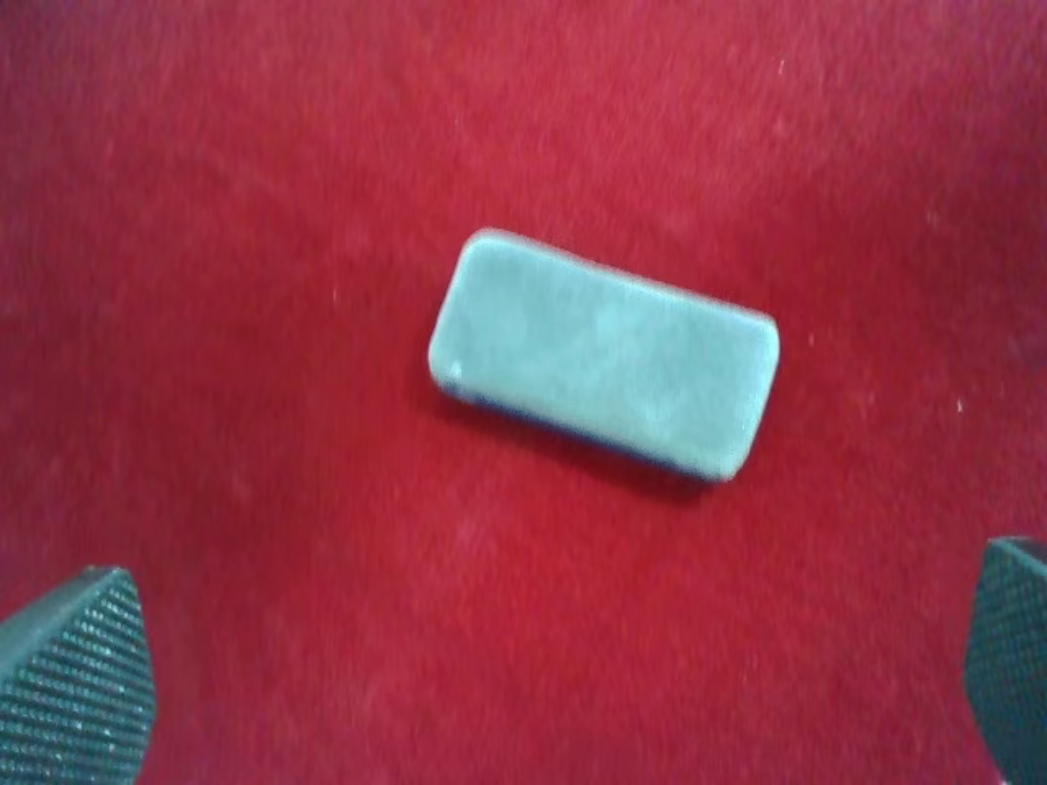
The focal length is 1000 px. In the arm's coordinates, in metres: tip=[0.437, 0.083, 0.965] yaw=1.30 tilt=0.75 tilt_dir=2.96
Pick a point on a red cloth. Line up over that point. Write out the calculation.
Red cloth: at (404, 587)
Where the gripper would land: (605, 700)
Offset right in the picture ≈ -0.067 m
Offset up in the picture ≈ 0.039 m
Picture right, in the arm's axes = (cos(yaw), sin(yaw)) = (cos(1.30), sin(1.30)) = (0.267, 0.964)
Picture up, in the arm's axes = (-sin(yaw), cos(yaw)) = (-0.964, 0.267)
Move = offset right × picture right + offset up × picture up = -0.067 × (0.267, 0.964) + 0.039 × (-0.964, 0.267) = (-0.055, -0.054) m
Target = tip + move = (0.437, 0.083) + (-0.055, -0.054) = (0.382, 0.029) m
Length of the move = √((-0.055)² + (-0.054)²) = 0.077 m
Lined up before the move (within 0.02 m)? 0.077 ≥ 0.02, so no
